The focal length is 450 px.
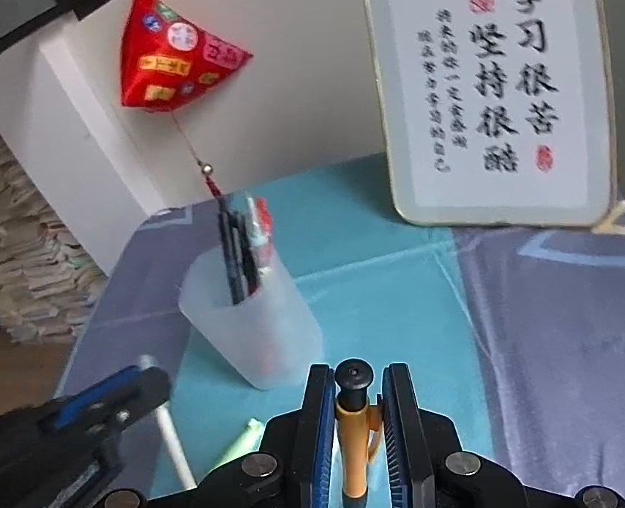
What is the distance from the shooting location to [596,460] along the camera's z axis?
19.6 centimetres

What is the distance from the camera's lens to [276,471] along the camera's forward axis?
78mm

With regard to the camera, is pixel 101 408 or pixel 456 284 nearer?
pixel 101 408

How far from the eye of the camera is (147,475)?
309 mm

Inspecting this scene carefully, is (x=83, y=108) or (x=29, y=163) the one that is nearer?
(x=83, y=108)

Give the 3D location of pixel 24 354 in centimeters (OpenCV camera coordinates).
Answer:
(-115.9, 38.9, 150.4)

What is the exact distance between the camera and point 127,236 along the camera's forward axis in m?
0.88

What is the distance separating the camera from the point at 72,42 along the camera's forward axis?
0.65 m

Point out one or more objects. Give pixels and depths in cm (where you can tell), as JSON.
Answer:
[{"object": "green highlighter", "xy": [238, 446]}, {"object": "orange pen", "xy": [354, 442], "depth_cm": 12.1}]

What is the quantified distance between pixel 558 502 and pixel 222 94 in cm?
72.7

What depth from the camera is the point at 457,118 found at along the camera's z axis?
0.34m

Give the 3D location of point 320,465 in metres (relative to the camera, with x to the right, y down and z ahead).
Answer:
(0.001, 0.041, 0.082)

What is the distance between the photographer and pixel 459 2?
30.1 cm

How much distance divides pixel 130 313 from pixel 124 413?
0.33 m

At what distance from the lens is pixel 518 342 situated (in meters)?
0.27

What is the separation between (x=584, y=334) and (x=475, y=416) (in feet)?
0.30

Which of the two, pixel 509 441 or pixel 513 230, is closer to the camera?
pixel 509 441

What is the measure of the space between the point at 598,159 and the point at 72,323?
1.50 m
